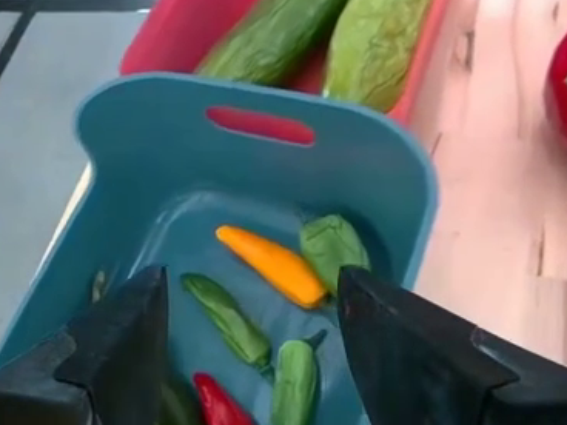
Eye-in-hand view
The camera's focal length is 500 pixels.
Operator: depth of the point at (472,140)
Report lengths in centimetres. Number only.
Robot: 24.5
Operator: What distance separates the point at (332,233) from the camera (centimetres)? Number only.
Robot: 20.9
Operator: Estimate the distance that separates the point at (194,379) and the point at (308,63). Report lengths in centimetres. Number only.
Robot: 16.5
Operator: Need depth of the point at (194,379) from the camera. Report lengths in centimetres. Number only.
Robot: 20.9
